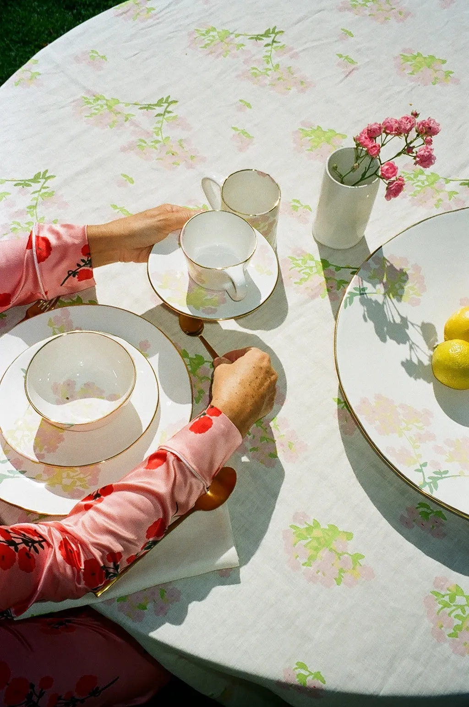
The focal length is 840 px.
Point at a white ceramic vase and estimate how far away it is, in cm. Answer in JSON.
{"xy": [344, 202], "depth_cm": 100.0}
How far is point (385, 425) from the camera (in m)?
0.938
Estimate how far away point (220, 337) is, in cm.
102.6
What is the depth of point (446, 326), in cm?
98.7
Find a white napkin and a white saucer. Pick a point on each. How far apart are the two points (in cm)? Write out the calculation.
White napkin: pixel (167, 560), depth ≈ 89.9 cm
White saucer: pixel (202, 298), depth ≈ 97.2 cm
Gap across the image ≈ 28.8 cm
Depth gap = 97.2 - 89.9 = 7.3 cm
Total distance = √(gap across the image² + depth gap²) = √(28.8² + 7.3²) = 29.7 cm
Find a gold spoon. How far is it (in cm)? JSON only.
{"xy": [201, 503], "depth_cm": 92.4}
